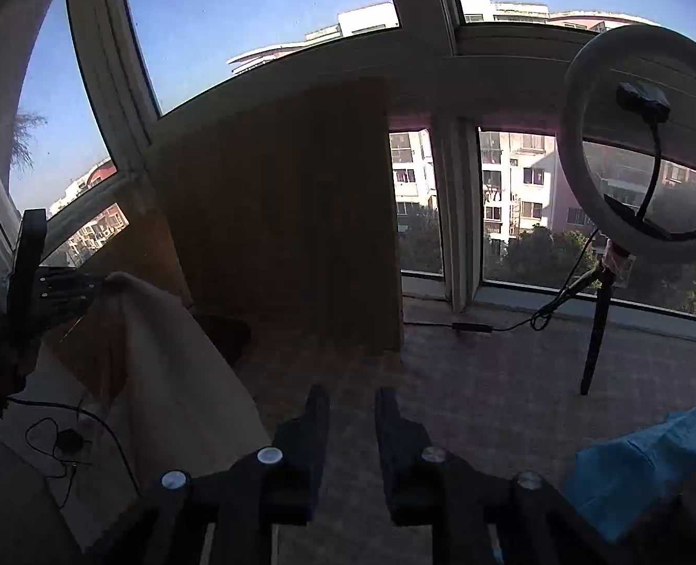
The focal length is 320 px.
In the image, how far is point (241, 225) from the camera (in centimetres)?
55.9

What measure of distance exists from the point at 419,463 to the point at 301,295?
515 mm

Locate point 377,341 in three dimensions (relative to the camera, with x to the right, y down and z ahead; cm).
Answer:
(5.2, 10.5, 56.2)

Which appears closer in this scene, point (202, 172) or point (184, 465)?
point (184, 465)

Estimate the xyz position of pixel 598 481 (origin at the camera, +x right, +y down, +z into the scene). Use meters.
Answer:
(0.302, 0.228, 0.236)

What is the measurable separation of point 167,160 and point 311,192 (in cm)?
36.9

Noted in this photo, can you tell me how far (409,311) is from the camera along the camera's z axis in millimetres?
622

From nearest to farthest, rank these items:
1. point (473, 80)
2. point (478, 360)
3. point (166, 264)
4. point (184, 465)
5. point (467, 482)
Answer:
point (467, 482) < point (184, 465) < point (473, 80) < point (478, 360) < point (166, 264)

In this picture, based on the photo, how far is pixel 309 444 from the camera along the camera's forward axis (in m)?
0.078

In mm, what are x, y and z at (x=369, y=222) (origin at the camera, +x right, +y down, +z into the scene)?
(31, -87, 455)

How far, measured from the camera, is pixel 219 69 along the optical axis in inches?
19.00

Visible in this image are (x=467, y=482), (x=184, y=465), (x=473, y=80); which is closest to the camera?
(x=467, y=482)

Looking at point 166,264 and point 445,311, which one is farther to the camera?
point 166,264

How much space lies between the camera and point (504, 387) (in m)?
0.444

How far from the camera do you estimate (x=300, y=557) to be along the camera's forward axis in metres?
0.280

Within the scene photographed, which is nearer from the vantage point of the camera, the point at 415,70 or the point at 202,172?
the point at 415,70

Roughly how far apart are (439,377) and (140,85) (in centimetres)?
90.4

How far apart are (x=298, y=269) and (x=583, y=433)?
53.8 cm

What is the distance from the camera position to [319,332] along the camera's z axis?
604mm

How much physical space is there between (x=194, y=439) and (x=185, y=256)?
23.46 inches

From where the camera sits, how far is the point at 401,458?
0.248 feet

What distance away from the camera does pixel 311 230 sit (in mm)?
501

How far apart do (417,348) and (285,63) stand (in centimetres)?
52.7
